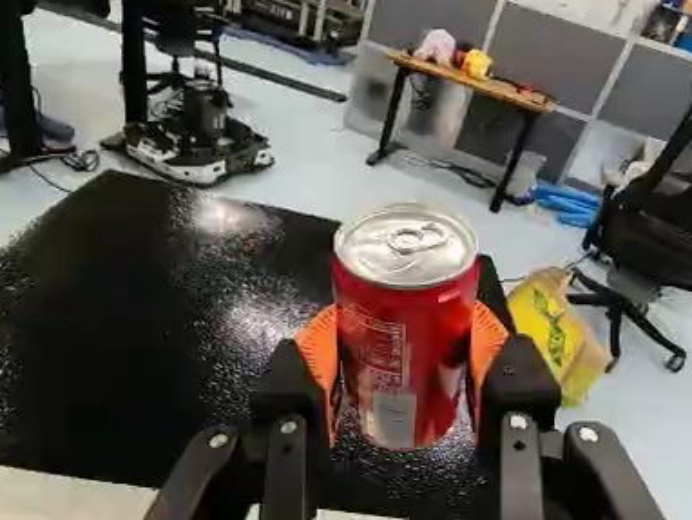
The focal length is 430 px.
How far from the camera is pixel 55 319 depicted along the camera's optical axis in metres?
0.34

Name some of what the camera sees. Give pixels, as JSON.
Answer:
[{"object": "red drink can", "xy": [406, 312]}, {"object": "small wooden table", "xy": [470, 87]}]

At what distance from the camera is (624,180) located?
171.0cm

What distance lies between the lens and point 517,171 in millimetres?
2648

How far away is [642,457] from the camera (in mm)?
1333

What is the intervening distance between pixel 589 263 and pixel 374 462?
2407 mm

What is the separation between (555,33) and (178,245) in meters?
2.82

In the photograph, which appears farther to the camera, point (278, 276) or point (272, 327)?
point (278, 276)

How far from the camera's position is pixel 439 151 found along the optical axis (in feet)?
10.03

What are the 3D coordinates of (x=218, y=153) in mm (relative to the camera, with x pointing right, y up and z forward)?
(-615, 529, 2226)

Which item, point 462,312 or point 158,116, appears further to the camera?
point 158,116

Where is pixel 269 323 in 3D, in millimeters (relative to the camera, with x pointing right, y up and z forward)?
(-62, -52, 373)

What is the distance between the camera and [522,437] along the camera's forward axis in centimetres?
11.7

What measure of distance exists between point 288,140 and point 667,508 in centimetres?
264.3

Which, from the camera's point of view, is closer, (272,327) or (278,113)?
(272,327)

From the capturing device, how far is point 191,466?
4.82 inches

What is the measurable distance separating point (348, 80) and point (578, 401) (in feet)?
12.74

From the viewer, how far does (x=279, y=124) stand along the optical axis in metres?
3.11
